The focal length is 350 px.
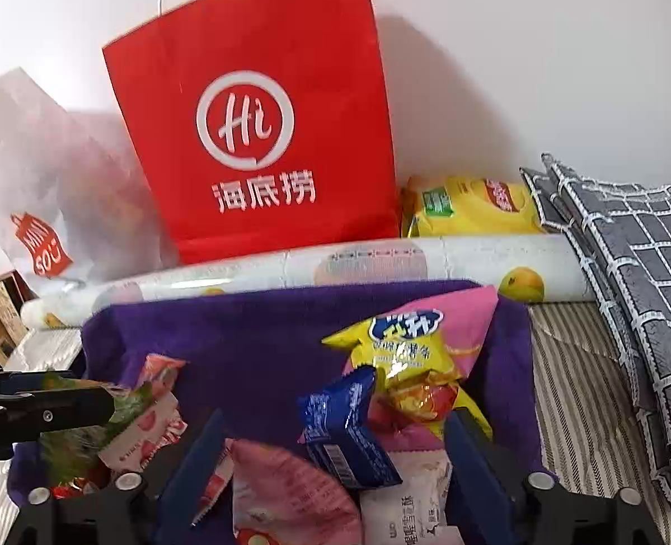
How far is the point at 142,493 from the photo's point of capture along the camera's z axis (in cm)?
6.0

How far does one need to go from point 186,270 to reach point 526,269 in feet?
0.92

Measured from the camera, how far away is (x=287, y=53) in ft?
0.69

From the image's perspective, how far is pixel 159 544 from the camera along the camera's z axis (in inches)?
2.02

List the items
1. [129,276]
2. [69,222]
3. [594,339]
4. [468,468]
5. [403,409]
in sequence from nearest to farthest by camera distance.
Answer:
1. [468,468]
2. [403,409]
3. [594,339]
4. [69,222]
5. [129,276]

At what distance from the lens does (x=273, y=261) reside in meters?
0.27

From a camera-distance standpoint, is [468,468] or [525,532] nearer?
[525,532]

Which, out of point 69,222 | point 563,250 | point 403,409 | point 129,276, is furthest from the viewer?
point 129,276

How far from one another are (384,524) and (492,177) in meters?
0.36

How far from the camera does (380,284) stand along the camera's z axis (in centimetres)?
24.4

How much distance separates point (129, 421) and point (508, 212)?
1.157 feet

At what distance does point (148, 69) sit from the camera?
0.718 feet

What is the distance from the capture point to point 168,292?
27.5cm

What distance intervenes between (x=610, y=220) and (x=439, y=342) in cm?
18.3

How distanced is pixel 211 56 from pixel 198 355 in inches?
9.32

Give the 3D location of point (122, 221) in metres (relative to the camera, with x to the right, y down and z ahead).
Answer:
(-0.225, -0.061, 0.314)

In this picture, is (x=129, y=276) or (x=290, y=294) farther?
(x=129, y=276)

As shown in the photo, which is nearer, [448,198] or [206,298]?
[206,298]

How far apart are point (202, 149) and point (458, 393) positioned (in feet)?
0.87

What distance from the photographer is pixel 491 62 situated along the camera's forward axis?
0.942 feet

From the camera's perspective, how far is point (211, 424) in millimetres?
95

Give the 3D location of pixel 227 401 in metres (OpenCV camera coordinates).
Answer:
(-0.074, 0.086, 0.214)

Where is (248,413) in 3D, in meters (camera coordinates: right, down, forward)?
(-0.057, 0.090, 0.205)
